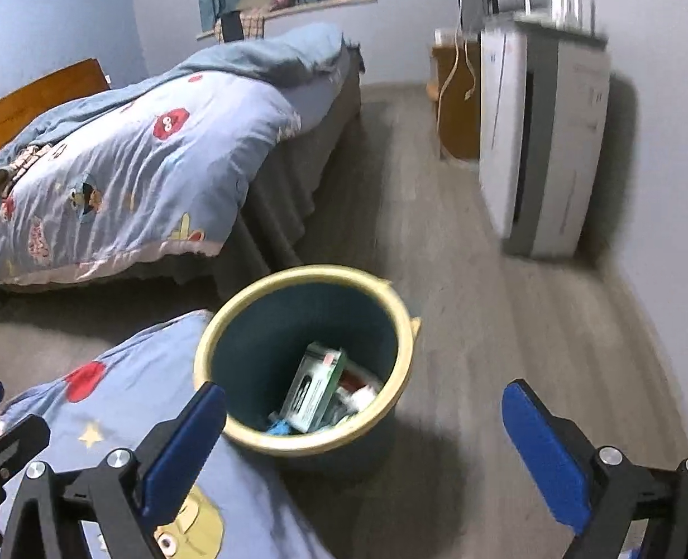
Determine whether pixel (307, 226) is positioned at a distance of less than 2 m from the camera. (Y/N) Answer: Y
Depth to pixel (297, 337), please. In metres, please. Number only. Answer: 0.531
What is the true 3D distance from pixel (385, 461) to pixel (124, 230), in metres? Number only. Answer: 0.664
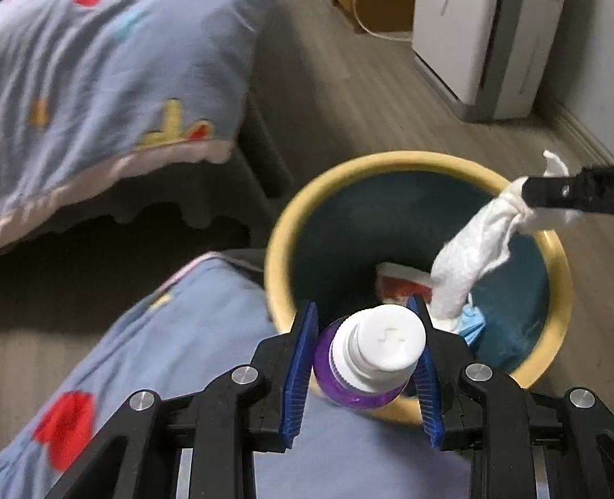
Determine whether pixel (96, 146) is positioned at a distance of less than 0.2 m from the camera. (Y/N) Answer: N
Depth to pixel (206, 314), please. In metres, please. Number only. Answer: 0.289
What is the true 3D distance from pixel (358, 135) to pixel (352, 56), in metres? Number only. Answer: 0.456
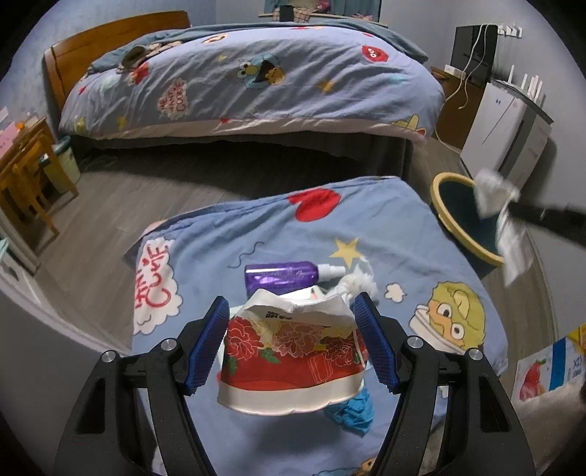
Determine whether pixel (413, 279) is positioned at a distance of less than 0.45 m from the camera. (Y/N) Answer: Y
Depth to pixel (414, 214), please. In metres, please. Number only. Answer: 0.369
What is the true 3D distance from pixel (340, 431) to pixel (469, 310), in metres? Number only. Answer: 0.254
